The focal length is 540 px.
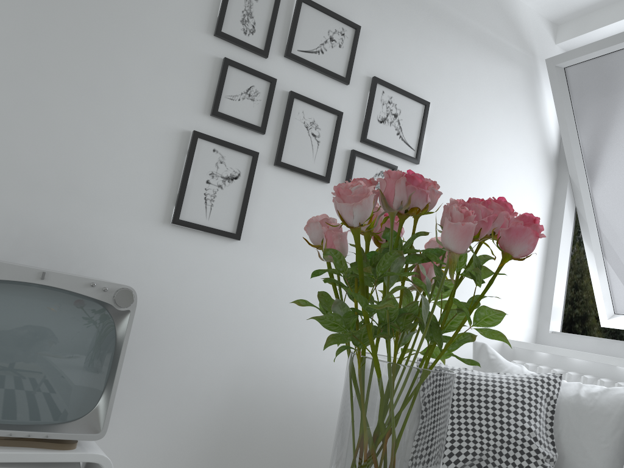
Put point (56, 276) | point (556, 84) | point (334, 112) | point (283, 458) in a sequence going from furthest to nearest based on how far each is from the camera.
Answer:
1. point (556, 84)
2. point (334, 112)
3. point (283, 458)
4. point (56, 276)

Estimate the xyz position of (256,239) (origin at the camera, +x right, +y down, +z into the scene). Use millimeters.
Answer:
(-187, 20, 1835)

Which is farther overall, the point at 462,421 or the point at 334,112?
the point at 334,112

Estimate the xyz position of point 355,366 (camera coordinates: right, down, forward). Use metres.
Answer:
(0.06, 0.19, 0.79)

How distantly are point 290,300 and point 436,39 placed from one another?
127cm

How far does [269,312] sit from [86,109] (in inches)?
33.8

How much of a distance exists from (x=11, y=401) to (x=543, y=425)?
1.46 m

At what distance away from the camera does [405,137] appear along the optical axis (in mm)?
2163

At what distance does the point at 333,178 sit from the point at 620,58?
1365mm

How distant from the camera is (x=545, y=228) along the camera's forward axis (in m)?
2.59

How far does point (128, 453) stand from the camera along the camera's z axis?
161 cm

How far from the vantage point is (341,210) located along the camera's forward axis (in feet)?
2.18

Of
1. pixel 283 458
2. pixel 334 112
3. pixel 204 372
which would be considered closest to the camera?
pixel 204 372

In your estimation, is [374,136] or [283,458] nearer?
[283,458]

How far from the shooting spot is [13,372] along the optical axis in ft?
3.71

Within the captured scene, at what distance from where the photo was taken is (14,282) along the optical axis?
1.15m

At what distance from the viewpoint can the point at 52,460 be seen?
45.1 inches

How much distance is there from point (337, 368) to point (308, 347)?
152 mm

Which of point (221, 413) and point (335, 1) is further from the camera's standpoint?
point (335, 1)

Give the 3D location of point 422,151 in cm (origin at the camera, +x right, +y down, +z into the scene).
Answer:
(45, -34, 222)

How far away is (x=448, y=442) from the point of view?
5.36 feet

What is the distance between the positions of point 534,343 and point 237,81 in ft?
5.90

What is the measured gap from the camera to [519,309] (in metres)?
2.49
